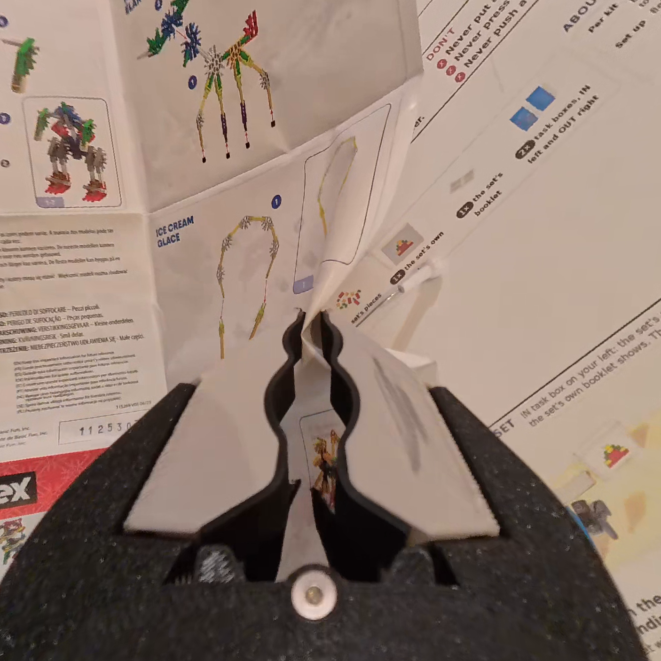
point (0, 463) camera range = 8.6 inches
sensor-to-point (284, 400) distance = 3.9 inches
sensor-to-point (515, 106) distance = 7.4 inches
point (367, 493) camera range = 2.7 inches
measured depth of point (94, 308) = 7.2 inches
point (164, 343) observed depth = 7.4 inches
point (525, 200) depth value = 7.1 inches
